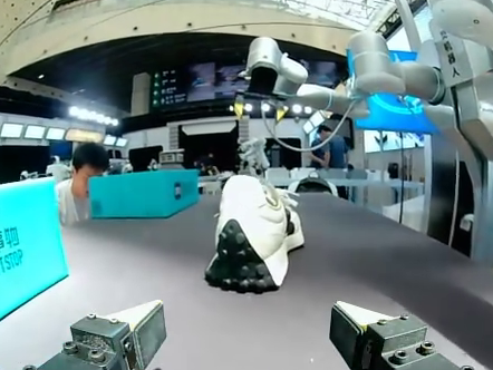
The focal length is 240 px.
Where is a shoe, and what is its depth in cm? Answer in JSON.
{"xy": [252, 237], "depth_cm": 24.4}
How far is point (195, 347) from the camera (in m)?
0.161
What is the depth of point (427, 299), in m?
0.193
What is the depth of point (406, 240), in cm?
39.7
